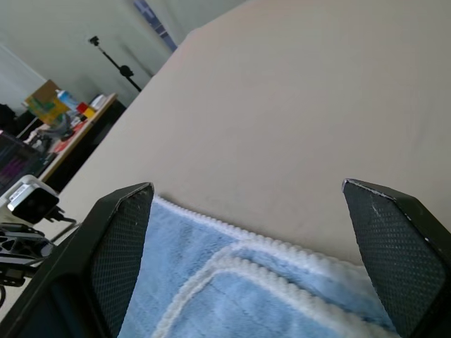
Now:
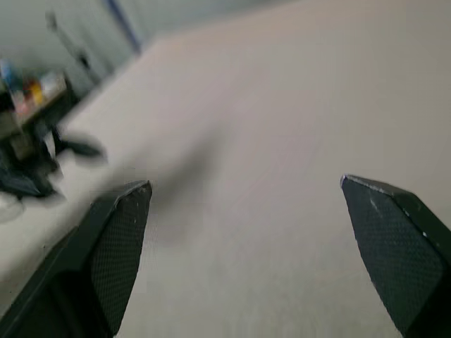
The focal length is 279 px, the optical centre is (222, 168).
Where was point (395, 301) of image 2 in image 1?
on the gripper
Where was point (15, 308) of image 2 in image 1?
on the gripper
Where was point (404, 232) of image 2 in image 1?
on the gripper
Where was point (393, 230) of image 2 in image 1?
on the gripper
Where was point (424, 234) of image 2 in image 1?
on the gripper
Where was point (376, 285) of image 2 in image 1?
on the gripper
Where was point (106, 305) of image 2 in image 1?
on the gripper
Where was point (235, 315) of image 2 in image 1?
out of view
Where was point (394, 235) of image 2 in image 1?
on the gripper
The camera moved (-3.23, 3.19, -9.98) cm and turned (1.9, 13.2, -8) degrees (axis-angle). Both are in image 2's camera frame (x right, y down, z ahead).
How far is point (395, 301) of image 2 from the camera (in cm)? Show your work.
In image 1: it moves with the camera, so can't triangulate
Estimated depth ≈ 7.2 cm
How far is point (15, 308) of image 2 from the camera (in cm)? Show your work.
In image 1: it moves with the camera, so can't triangulate
Estimated depth ≈ 5.5 cm
